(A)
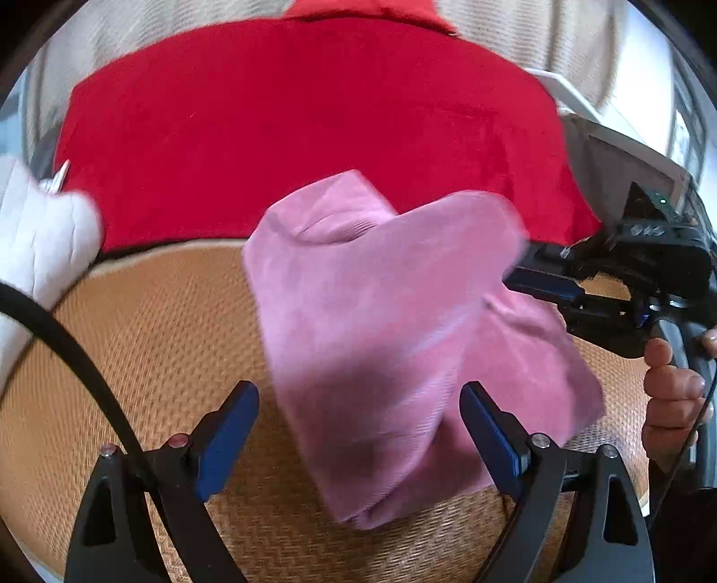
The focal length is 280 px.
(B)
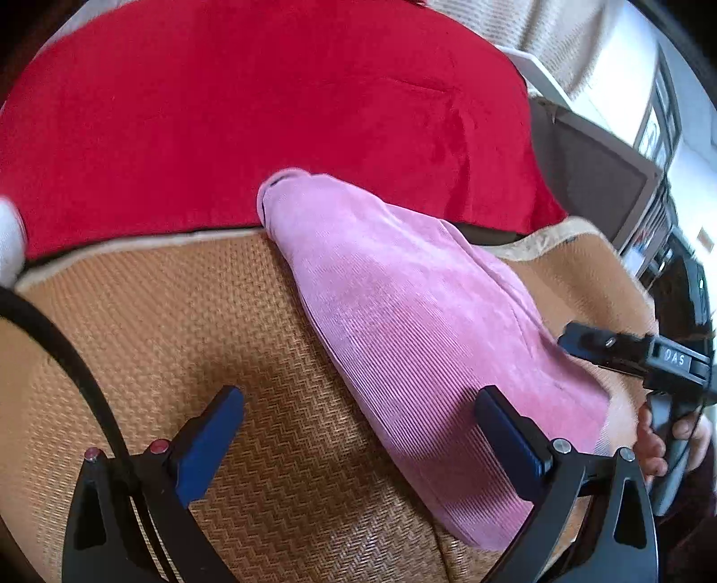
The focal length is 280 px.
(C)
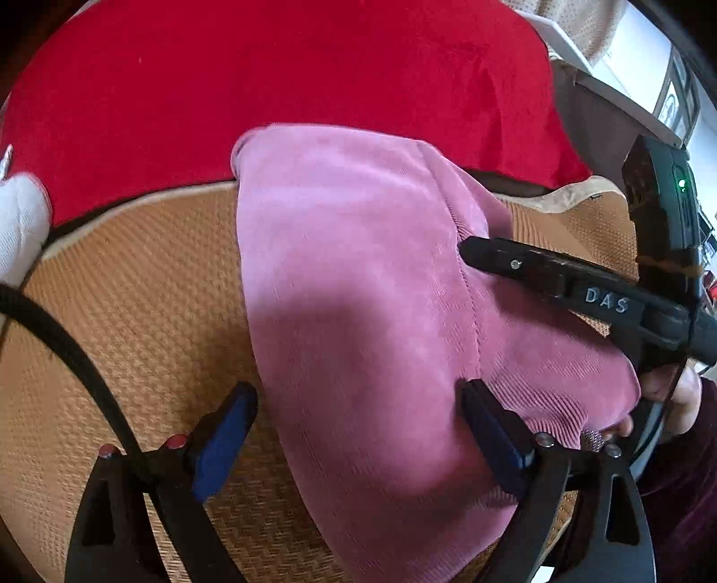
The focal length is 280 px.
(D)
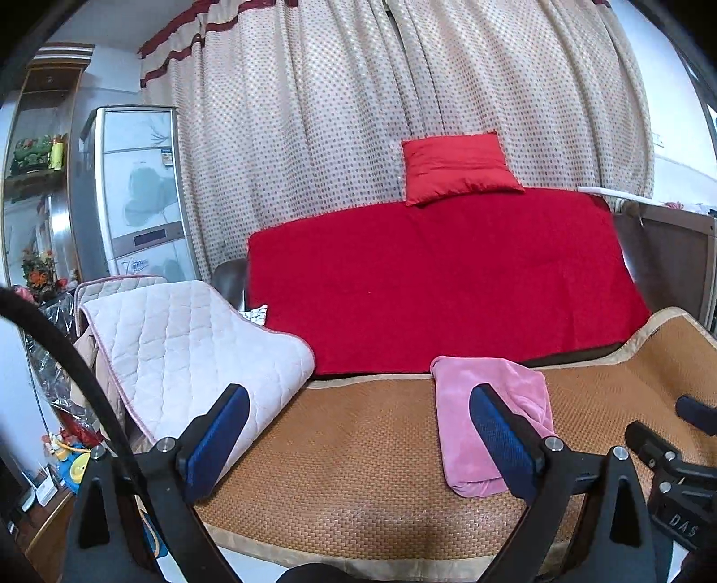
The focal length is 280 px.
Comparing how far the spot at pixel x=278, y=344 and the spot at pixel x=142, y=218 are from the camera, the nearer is the spot at pixel x=278, y=344.
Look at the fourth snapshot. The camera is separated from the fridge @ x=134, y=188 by 87 cm.
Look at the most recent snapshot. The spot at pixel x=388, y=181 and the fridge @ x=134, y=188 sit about 115 cm from each other.
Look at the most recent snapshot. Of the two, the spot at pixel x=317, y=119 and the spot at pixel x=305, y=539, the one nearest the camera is the spot at pixel x=305, y=539.
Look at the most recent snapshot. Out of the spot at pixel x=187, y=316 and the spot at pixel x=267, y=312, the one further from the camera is the spot at pixel x=267, y=312.
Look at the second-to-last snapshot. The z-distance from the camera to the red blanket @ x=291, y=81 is 30 cm.
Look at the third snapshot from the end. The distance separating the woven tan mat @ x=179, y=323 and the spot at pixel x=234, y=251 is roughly 13 cm.
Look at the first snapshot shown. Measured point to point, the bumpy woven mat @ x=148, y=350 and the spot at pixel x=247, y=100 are 51 cm apart.
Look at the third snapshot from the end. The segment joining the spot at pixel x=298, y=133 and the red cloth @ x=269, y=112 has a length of 6 cm.
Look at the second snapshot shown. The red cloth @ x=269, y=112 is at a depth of 36 cm.
